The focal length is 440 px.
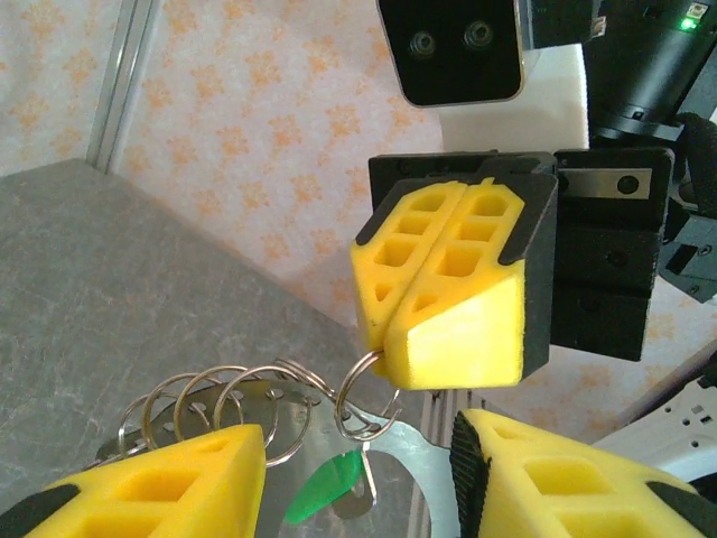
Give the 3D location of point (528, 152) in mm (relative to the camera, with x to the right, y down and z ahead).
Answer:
(58, -39, 146)

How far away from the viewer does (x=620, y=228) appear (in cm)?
14.1

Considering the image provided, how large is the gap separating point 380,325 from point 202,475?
0.050 metres

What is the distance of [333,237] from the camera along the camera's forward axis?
0.738 m

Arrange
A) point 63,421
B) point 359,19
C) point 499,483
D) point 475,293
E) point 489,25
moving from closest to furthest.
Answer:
1. point 499,483
2. point 475,293
3. point 489,25
4. point 63,421
5. point 359,19

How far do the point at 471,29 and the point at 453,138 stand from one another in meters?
0.046

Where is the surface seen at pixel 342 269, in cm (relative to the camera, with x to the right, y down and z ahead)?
(-1.9, -0.1, 76.0)

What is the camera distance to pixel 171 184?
77.0 cm

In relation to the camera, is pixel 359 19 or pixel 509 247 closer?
pixel 509 247

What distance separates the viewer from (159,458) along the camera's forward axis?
73mm

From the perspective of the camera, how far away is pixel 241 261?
74.7 centimetres

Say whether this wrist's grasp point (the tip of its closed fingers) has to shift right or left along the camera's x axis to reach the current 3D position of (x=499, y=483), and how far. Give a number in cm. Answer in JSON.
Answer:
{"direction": "right", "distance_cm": 2.1}

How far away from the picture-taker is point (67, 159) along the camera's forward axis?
71.3 cm

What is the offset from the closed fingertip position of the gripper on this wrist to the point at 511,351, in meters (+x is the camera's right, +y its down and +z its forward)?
(0.038, -0.015, 0.014)

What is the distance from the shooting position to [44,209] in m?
0.606

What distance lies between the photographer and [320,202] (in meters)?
0.718

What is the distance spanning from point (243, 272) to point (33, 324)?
1.008ft

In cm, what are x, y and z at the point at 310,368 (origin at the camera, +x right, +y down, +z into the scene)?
(-6.1, 14.2, 63.8)

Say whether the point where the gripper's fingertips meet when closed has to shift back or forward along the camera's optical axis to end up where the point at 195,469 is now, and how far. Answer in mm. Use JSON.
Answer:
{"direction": "back", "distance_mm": 23}

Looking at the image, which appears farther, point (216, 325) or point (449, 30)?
point (216, 325)

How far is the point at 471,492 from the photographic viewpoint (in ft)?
0.268

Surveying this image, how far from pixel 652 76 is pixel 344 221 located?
559 millimetres

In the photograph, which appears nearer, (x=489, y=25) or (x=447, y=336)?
(x=447, y=336)

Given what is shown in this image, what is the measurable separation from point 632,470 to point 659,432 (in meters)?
0.426

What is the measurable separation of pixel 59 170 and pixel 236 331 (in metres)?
0.387

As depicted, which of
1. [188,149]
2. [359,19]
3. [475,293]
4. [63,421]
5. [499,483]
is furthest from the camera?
[188,149]

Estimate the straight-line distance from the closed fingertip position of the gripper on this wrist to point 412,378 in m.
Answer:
0.018
